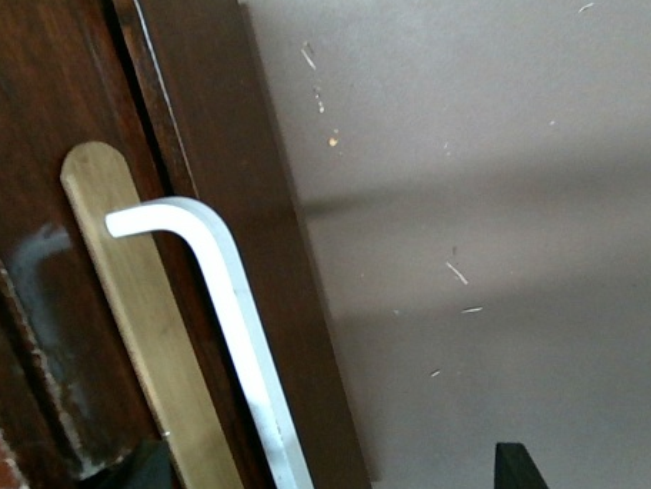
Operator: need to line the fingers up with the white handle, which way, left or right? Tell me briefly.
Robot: Should be left.
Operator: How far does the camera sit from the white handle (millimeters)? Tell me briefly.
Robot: Estimated at 155 millimetres.
